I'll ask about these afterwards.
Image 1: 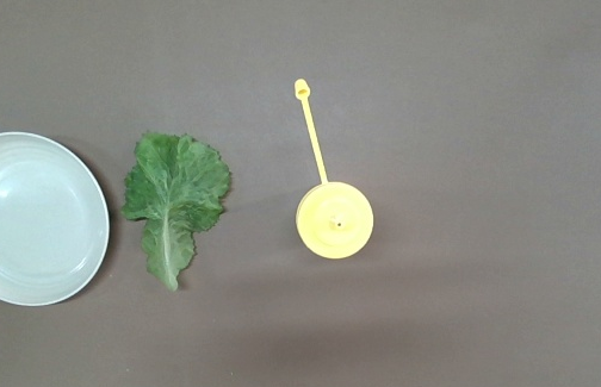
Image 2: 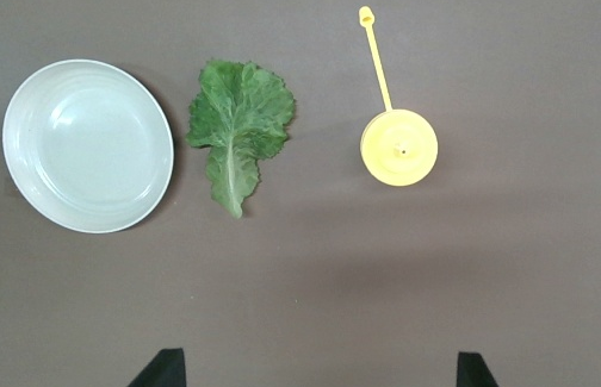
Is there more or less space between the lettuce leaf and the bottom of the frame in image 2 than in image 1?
more
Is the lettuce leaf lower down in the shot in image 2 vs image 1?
no
